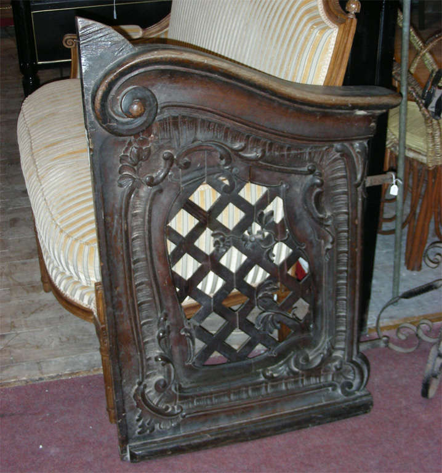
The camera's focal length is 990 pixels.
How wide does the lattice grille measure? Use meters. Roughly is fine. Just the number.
0.3
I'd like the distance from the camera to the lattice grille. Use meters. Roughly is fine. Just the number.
2.6
